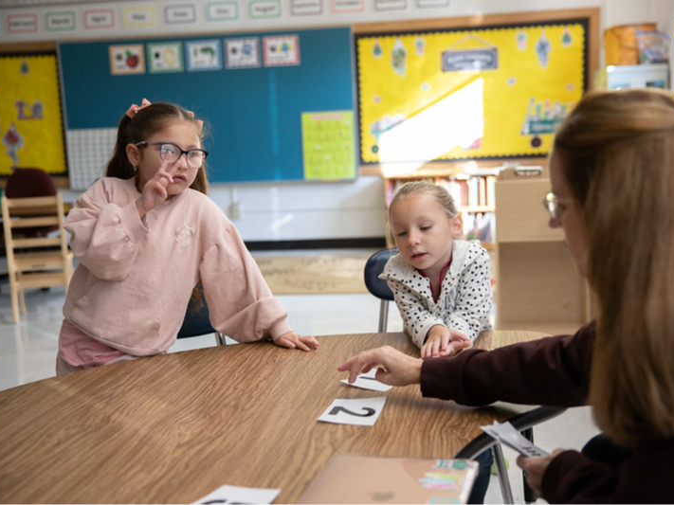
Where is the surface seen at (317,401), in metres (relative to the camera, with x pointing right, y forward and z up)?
(-0.03, 1.17, -0.25)

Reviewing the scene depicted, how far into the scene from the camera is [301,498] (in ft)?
2.74

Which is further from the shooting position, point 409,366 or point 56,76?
point 56,76

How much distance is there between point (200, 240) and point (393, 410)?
75cm

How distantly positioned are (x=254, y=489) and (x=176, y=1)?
623cm

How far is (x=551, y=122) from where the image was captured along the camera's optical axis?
6064 mm

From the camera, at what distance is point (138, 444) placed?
3.35ft

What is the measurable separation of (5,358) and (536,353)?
333 centimetres

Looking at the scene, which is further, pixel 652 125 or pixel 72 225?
pixel 72 225

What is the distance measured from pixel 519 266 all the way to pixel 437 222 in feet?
5.84

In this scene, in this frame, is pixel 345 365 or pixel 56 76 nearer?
pixel 345 365

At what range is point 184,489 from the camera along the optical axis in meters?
0.88

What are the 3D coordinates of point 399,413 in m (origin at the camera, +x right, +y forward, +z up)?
(0.10, 1.10, -0.26)

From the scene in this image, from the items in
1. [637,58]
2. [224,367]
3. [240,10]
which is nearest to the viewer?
[224,367]

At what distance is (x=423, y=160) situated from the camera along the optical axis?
249 inches

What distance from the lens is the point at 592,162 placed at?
74 cm

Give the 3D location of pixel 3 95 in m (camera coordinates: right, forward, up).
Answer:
(-3.24, 6.66, 1.53)

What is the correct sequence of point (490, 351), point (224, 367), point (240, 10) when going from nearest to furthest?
point (490, 351), point (224, 367), point (240, 10)

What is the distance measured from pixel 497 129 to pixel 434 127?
556 mm

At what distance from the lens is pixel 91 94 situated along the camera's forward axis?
652 cm

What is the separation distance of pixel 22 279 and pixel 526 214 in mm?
3365

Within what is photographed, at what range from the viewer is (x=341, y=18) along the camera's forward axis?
6203mm

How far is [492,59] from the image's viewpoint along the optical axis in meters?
6.07
